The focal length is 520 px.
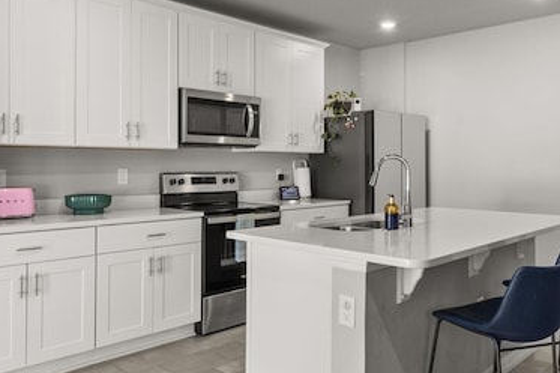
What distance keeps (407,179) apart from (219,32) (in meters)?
2.21

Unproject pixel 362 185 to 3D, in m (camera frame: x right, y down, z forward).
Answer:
(0.77, -0.01, 4.76)

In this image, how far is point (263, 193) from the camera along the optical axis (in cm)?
497

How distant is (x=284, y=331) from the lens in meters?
2.40

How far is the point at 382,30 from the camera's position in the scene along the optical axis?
4998mm

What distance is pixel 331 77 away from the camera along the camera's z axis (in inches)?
222

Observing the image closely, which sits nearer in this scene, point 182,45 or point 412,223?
point 412,223

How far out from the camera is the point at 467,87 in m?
4.93

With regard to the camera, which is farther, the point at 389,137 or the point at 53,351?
the point at 389,137

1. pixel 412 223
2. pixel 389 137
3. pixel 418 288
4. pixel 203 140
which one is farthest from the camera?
pixel 389 137

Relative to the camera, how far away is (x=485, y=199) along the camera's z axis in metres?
4.83

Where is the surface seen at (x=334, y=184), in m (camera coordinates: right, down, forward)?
(0.54, -0.02, 5.05)

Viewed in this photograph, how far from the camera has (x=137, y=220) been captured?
3.38 meters

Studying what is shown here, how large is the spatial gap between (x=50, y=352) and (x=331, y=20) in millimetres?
3440

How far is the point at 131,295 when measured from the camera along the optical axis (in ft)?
11.1

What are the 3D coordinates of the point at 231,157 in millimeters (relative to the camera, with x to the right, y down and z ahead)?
(-423, -268, 4720)

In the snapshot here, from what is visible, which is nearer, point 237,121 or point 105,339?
point 105,339

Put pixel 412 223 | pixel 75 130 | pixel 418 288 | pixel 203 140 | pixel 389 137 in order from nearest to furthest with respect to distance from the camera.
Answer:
pixel 418 288 < pixel 412 223 < pixel 75 130 < pixel 203 140 < pixel 389 137

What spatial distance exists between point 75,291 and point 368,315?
1888 millimetres

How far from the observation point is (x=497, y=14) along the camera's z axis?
4.33m

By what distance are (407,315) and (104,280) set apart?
1.91 metres

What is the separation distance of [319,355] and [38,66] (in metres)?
2.33

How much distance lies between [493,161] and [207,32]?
2847 millimetres
